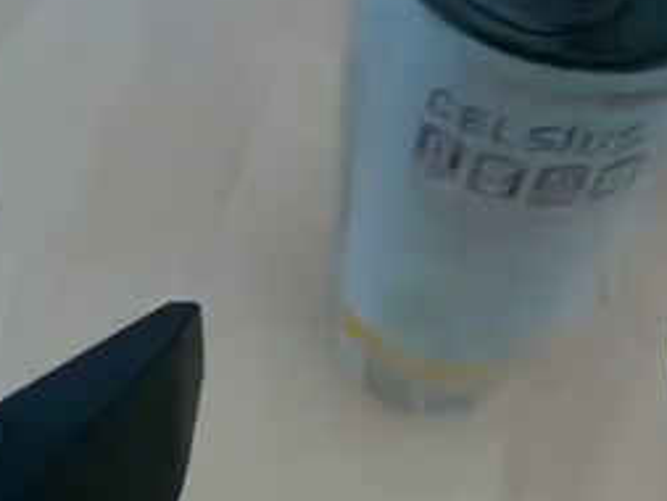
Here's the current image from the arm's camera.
- pixel (159, 323) observed depth: 9.9 centimeters
- pixel (85, 17) distance from viewpoint: 28.7 centimeters
- pixel (586, 96) z distance from camera: 10.9 centimeters
- pixel (449, 27)/pixel (241, 246) farther from lens: pixel (241, 246)
- pixel (119, 199) distance from viewpoint: 25.9 centimeters
- pixel (639, 388) distance to camera: 24.2 centimeters
